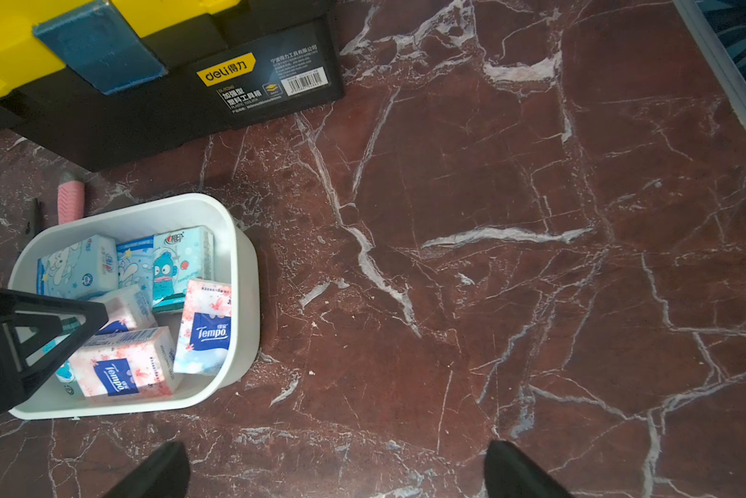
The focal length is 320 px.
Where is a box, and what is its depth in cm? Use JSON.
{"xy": [78, 272], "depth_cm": 29.4}
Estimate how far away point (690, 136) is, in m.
0.250
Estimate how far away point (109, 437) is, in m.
0.319
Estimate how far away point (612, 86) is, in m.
0.272
